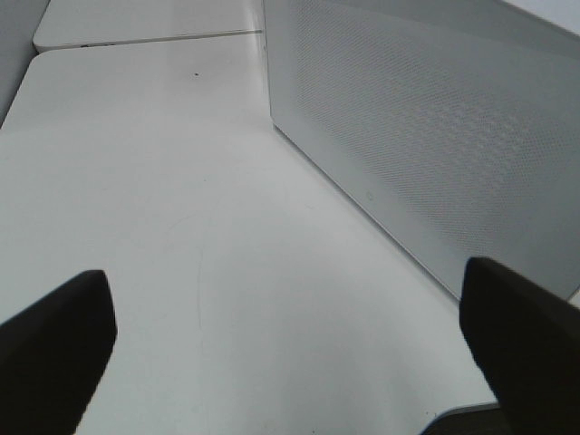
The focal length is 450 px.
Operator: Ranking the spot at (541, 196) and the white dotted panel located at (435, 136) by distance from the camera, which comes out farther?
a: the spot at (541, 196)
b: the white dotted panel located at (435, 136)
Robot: b: the white dotted panel located at (435, 136)
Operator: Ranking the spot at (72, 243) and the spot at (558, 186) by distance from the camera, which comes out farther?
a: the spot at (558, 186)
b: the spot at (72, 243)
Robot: b: the spot at (72, 243)
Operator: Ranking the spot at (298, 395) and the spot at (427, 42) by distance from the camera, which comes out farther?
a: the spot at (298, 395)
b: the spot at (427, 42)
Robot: a: the spot at (298, 395)
